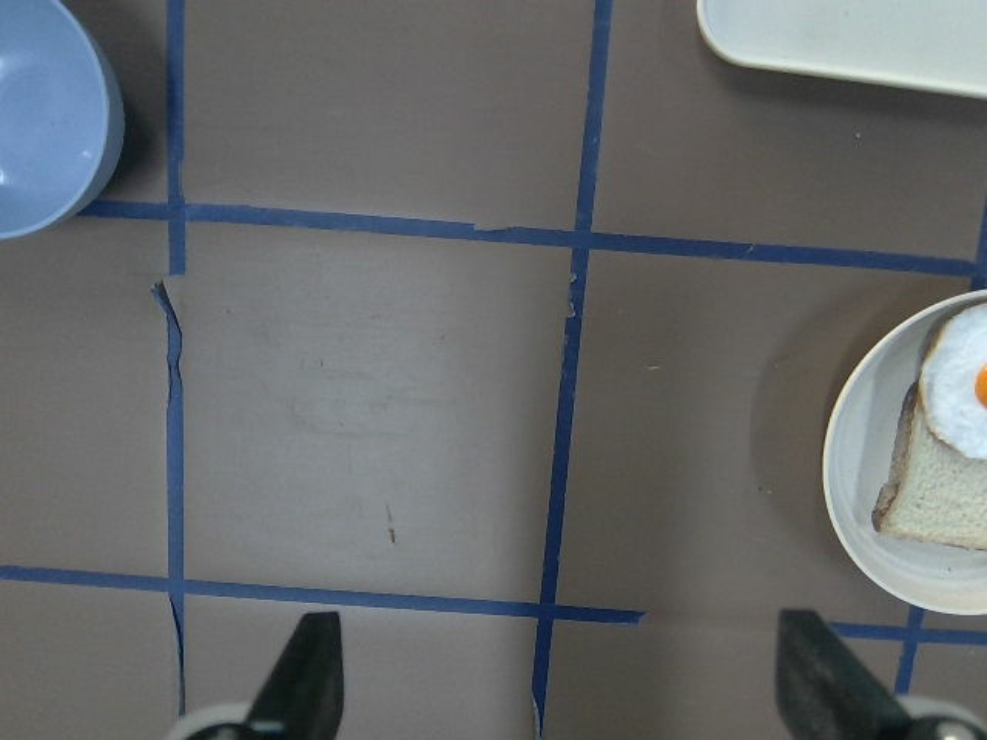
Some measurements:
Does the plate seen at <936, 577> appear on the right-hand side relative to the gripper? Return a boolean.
True

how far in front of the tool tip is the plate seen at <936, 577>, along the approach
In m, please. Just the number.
0.281

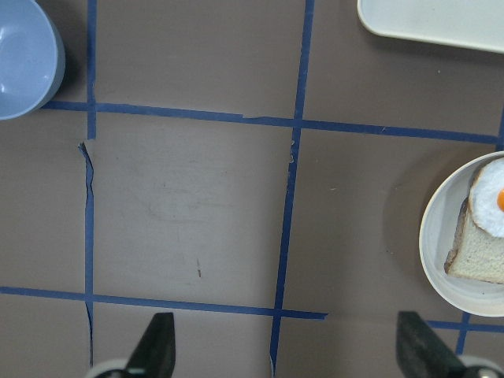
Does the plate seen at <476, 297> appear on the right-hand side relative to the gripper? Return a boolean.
True

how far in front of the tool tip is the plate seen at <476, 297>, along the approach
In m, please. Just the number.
0.281

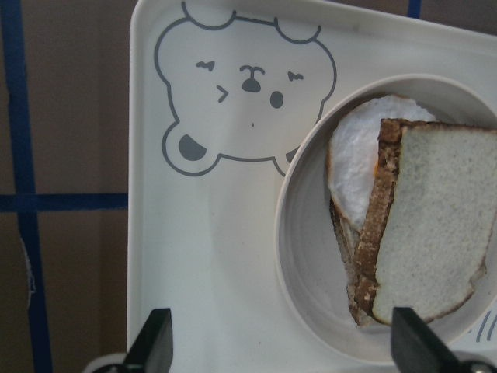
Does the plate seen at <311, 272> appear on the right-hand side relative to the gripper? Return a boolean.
True

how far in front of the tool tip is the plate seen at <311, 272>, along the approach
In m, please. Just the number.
0.089

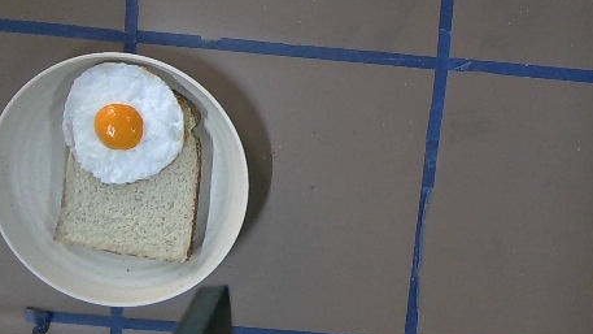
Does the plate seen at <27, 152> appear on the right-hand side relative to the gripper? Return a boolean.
False

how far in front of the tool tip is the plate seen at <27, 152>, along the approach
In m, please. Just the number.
0.305

